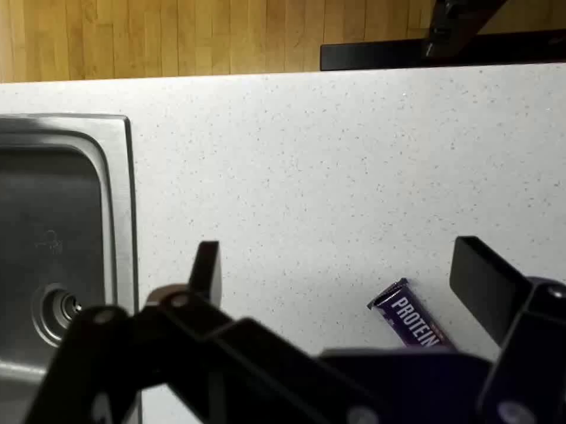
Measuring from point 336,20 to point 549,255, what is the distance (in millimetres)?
1080

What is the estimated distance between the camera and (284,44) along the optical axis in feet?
4.42

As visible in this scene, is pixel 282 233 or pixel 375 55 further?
pixel 375 55

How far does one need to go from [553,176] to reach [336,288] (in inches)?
9.31

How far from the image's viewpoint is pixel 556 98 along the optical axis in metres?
0.42

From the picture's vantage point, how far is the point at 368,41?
4.308ft

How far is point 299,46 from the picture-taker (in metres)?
1.34

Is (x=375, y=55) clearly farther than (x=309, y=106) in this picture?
Yes

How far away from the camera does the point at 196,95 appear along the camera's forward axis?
481mm

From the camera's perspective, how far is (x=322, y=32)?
4.341ft

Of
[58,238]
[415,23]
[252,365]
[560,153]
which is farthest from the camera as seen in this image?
[415,23]

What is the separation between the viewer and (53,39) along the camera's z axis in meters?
1.48

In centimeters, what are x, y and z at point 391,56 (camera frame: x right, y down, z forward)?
(32.2, -46.7, 130.8)

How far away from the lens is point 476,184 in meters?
0.44

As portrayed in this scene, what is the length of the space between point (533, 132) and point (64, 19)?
5.153ft

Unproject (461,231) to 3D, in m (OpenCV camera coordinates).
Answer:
(0.180, 0.020, 0.448)

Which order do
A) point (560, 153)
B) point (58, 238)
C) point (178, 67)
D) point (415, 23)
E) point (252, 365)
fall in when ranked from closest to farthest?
point (252, 365), point (560, 153), point (58, 238), point (415, 23), point (178, 67)

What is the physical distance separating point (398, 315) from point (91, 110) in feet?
1.39

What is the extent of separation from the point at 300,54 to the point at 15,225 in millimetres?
967

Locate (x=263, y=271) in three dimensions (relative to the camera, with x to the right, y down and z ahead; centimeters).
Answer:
(-2.3, 6.8, 49.4)

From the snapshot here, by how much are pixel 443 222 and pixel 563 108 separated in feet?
0.49

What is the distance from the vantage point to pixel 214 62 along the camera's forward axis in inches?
54.80
